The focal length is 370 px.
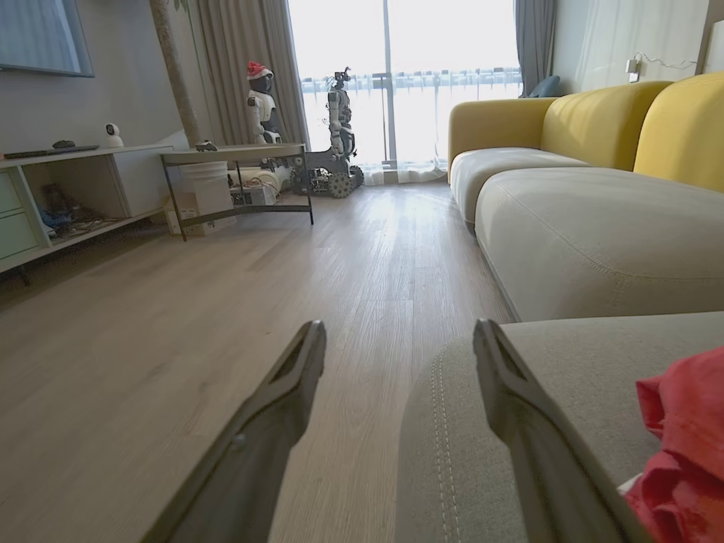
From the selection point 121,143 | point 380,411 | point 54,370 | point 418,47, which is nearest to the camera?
point 380,411

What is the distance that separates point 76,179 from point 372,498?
6.796ft

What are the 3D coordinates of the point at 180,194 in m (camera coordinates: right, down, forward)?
(-0.974, -0.418, 2.106)

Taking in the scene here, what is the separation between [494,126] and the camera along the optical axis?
2.443 meters

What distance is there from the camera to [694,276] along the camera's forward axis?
459 mm

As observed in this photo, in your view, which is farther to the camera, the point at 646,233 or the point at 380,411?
the point at 380,411

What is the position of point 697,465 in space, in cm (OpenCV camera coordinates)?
(14.5, 8.4, 14.6)

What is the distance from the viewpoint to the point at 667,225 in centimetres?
59.0

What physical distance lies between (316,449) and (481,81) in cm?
349.5

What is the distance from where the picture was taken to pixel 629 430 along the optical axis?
217 mm

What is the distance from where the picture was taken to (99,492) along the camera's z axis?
2.155 ft

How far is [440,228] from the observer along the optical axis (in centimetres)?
196.3

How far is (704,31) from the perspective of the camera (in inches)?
50.80

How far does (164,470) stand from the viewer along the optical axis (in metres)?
0.690

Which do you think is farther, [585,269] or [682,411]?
[585,269]

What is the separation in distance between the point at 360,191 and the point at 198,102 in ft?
4.732

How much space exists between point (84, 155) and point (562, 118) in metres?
2.371

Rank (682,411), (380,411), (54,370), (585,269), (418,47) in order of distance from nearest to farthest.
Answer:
1. (682,411)
2. (585,269)
3. (380,411)
4. (54,370)
5. (418,47)

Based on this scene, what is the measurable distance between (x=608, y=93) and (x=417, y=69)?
219.4 cm

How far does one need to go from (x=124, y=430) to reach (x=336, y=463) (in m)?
0.461

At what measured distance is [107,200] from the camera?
6.271ft

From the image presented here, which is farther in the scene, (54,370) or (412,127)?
(412,127)

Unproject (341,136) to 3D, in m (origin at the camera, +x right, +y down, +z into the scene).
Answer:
(-0.163, -1.089, 3.042)
